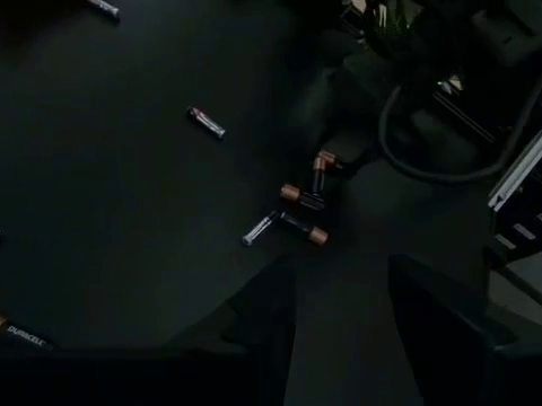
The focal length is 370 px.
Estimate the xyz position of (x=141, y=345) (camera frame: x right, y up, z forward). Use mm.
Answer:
(-92, -102, 271)

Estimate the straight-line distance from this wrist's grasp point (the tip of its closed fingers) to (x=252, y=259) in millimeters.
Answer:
229

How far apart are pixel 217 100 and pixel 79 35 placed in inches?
5.61

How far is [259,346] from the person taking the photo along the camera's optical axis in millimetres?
61

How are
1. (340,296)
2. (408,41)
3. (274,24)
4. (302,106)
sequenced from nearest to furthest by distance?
(408,41), (340,296), (302,106), (274,24)

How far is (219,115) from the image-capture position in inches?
15.52

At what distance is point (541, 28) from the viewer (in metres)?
0.221

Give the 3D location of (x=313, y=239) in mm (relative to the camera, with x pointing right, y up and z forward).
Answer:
(42, -36, 353)

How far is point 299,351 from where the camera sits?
308mm

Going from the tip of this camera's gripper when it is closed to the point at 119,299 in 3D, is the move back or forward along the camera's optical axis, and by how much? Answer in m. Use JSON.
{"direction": "forward", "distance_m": 0.173}

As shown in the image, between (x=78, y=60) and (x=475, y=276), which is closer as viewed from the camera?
(x=78, y=60)

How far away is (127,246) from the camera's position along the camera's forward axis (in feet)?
0.983

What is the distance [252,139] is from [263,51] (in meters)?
0.145

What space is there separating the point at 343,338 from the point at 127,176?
23.9cm

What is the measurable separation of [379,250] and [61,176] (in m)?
0.305

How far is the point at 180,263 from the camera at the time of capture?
30.8cm

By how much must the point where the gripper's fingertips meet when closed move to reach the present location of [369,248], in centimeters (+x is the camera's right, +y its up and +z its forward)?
(8.5, -2.9, 27.7)

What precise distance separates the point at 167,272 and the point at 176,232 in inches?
1.38

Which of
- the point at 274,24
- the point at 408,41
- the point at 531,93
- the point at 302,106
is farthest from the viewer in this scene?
the point at 274,24

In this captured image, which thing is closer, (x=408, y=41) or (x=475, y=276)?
(x=408, y=41)

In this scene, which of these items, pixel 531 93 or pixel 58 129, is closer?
pixel 531 93

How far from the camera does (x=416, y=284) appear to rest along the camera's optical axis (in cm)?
8.1

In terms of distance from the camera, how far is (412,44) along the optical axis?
0.989 feet

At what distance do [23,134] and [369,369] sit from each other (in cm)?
35.3

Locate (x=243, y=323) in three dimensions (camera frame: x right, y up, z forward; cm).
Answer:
(-0.5, -2.1, 6.6)

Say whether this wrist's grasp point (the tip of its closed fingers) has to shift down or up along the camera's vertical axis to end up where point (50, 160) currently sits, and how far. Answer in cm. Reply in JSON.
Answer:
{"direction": "up", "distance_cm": 5.4}

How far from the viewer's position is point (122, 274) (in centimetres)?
28.9
